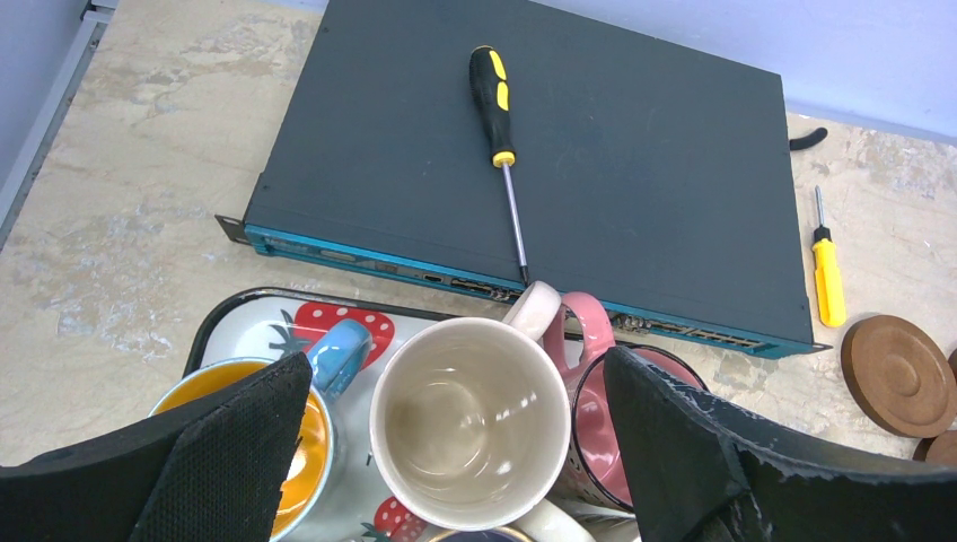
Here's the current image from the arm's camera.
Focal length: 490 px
### Determine if the pink cup at pixel (593, 482) sits right or left of the blue-handled cup at pixel (336, 356) in the picture.
right

### Compared to the pink cup at pixel (593, 482), is the blue-handled cup at pixel (336, 356) down or up on screen?
up

